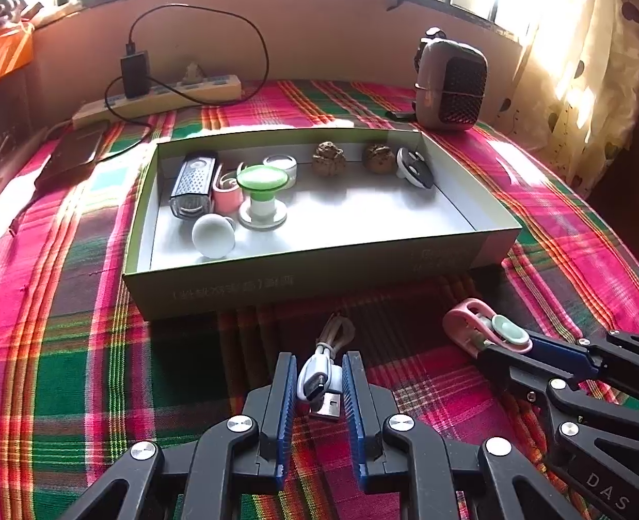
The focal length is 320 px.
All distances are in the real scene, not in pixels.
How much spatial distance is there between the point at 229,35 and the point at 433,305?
0.53 meters

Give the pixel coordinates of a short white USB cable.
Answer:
(318, 377)

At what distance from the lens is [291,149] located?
258mm

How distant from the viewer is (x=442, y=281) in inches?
7.50

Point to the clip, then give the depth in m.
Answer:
(483, 330), 0.141 m

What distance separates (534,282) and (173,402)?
0.25 meters

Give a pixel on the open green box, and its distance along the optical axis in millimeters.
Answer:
[318,276], 158 millimeters

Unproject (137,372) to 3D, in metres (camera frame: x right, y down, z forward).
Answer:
(-0.088, 0.053, 0.129)

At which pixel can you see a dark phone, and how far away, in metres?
(73,157), 0.253 metres

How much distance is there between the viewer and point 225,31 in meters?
0.42

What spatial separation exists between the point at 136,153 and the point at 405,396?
12.72 inches

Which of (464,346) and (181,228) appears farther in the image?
(181,228)

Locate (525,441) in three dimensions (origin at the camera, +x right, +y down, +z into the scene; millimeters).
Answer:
(107, 91, 119)

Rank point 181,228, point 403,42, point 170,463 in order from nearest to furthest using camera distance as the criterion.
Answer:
point 170,463
point 181,228
point 403,42

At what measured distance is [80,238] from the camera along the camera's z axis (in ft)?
0.62

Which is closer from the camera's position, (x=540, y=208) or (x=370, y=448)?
(x=370, y=448)

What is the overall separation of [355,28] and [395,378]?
1.925 feet

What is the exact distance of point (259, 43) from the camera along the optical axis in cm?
45.6

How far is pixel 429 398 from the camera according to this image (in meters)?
0.14

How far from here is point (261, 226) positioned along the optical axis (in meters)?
0.20

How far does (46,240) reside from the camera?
18.3cm
